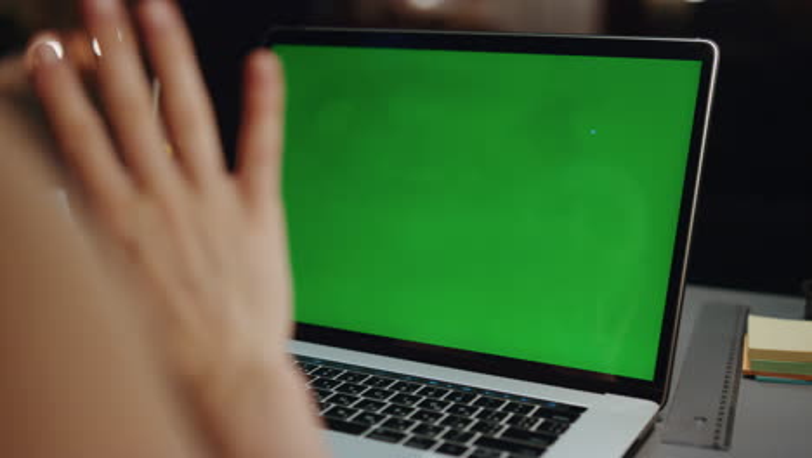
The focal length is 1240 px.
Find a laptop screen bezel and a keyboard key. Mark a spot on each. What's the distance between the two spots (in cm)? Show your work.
Laptop screen bezel: at (682, 229), depth ≈ 73.7 cm
Keyboard key: at (530, 438), depth ≈ 68.7 cm
Difference across the image ≈ 15.0 cm
Depth difference = 73.7 - 68.7 = 5.0 cm
Distance = √(difference across the image² + depth difference²) = √(15.0² + 5.0²) = 15.8 cm
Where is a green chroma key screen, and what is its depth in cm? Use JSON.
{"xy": [486, 198], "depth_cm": 80.1}
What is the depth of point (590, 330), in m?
0.763
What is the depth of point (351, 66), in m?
0.859
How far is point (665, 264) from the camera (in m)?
0.746
